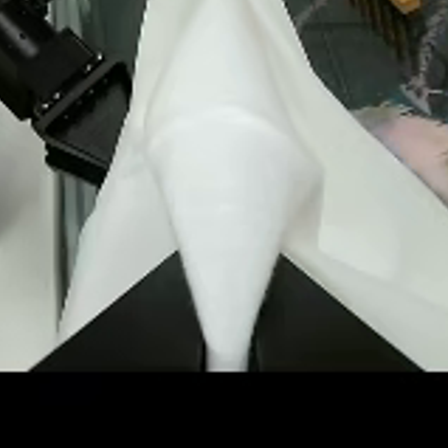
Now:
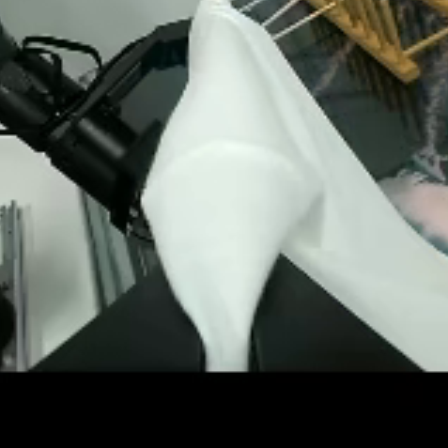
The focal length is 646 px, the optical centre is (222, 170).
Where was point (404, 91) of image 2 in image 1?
[401, 21]
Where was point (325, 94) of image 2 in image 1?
[318, 18]
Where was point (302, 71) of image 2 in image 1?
out of view
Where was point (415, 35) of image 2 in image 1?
out of view
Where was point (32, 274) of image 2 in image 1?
out of view
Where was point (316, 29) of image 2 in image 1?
out of view
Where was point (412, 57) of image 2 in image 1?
out of view
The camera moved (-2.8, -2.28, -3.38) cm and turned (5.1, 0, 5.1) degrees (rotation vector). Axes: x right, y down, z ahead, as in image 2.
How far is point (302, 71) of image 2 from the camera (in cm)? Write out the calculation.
Same point in image 1: out of view, so can't triangulate
Depth ≈ 82.6 cm
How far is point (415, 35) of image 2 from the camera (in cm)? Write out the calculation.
Same point in image 1: out of view, so can't triangulate
Depth ≈ 78.9 cm
